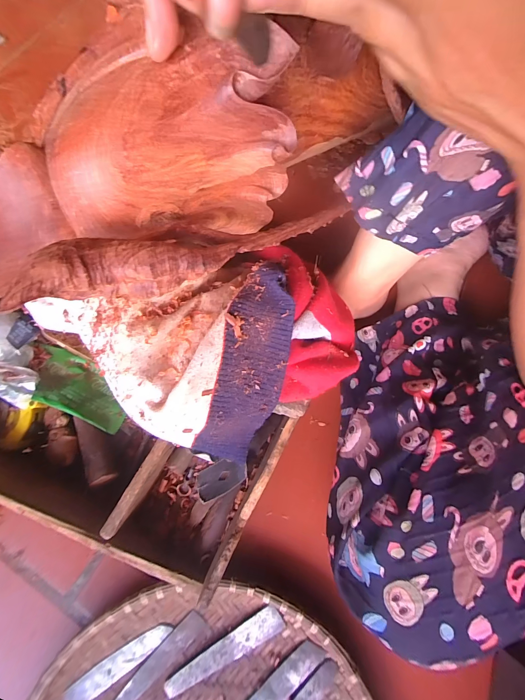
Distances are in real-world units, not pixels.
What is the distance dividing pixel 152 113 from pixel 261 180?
7.2cm

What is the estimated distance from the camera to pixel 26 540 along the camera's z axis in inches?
12.98

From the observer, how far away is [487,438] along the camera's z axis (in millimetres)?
247

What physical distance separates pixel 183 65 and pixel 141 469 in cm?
27.3

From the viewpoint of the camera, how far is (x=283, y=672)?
0.29 metres

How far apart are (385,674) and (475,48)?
45.4 cm

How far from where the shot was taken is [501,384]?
0.27 metres

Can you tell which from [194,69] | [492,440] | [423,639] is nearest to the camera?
[194,69]

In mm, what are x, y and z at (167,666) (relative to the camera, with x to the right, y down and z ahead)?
(-91, 302, 299)

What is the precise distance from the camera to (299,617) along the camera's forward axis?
0.30 metres

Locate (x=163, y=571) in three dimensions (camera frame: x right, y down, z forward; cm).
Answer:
(-8.2, 18.3, 25.6)

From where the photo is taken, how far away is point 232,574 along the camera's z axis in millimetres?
305

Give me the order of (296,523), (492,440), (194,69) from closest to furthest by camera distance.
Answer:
(194,69) → (492,440) → (296,523)

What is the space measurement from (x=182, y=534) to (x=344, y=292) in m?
0.29

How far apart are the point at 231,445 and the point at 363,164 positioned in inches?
9.20

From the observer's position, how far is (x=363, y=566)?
0.23m

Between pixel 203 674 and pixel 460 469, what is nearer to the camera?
pixel 460 469

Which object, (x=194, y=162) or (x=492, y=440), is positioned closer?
(x=194, y=162)

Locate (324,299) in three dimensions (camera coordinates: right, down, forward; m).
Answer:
(0.049, -0.041, 0.241)

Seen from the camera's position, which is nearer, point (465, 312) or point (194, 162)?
point (194, 162)

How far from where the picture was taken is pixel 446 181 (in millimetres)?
197

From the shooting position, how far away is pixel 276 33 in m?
0.13

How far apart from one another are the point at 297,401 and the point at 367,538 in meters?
0.11
